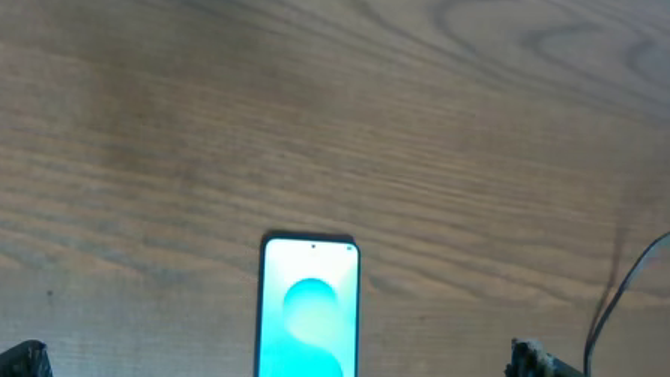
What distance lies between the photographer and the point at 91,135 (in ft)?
1.005

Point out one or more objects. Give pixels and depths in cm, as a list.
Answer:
- phone [272,373]: 32.4 cm

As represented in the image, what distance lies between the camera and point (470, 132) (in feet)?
1.435

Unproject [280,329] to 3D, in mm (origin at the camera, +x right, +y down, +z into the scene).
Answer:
(-38, 98, 332)

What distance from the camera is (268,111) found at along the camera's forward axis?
0.361 m

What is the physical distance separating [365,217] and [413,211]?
0.044m

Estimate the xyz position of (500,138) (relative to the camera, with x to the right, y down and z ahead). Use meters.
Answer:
(0.146, -0.044, 0.451)

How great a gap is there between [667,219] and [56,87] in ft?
1.886

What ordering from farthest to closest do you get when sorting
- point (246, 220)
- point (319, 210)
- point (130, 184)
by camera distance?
1. point (319, 210)
2. point (246, 220)
3. point (130, 184)

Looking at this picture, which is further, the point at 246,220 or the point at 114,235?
the point at 246,220

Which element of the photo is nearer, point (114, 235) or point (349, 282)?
point (114, 235)

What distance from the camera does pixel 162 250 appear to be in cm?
31.4

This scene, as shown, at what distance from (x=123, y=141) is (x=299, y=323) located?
174mm

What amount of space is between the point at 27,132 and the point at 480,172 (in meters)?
0.352

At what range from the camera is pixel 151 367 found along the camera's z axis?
11.79 inches

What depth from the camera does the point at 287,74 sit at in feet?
1.222

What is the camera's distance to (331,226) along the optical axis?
36.8cm

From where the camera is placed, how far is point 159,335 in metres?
0.305
